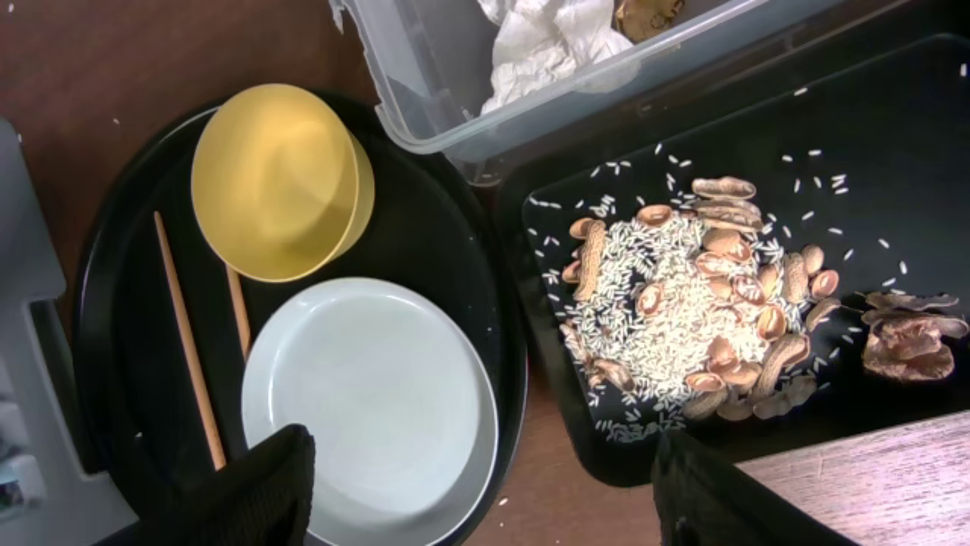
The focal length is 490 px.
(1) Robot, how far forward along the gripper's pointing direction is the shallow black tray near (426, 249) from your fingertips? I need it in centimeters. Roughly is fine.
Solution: Counting only the direction the gripper points, the shallow black tray near (426, 249) is ahead of the jaw tips by 23cm.
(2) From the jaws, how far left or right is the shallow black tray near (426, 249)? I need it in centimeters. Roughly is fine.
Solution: The horizontal offset in the image from the tool tip to the shallow black tray near (426, 249) is 4cm left.
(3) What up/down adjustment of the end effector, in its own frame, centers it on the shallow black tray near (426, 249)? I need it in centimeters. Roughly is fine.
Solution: The up/down offset of the shallow black tray near (426, 249) from the tool axis, in gripper coordinates, is 5cm down.
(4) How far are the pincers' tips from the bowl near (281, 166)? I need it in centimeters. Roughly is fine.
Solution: Distance from the claw tips to the bowl near (281, 166) is estimated at 30cm.
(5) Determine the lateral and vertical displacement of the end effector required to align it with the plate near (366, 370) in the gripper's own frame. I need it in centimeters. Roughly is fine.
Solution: To line the gripper up with the plate near (366, 370) in its own frame, it should move 8cm left and 13cm down.
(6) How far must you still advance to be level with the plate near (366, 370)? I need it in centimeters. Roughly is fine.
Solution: Only counting the approach direction, the plate near (366, 370) is forward of the fingertip plane by 21cm.
